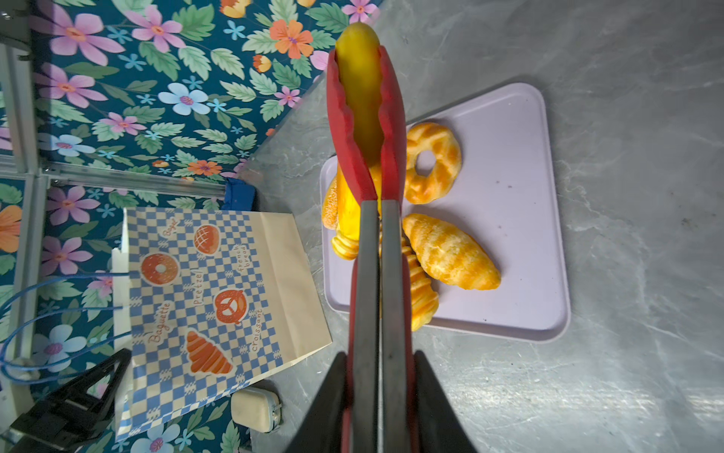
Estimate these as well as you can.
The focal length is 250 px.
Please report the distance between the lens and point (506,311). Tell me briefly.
The z-distance from the camera to point (506,311) is 29.4 centimetres.
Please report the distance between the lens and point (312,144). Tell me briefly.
The z-distance from the camera to point (312,144) is 54.5 centimetres.
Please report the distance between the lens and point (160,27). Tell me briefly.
The z-distance from the camera to point (160,27) is 41.7 centimetres.
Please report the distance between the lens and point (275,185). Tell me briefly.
The z-distance from the camera to point (275,185) is 63.9 centimetres.
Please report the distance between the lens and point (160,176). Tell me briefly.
The z-distance from the camera to point (160,176) is 75.7 centimetres.
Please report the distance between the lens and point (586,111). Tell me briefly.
The z-distance from the camera to point (586,111) is 25.7 centimetres.
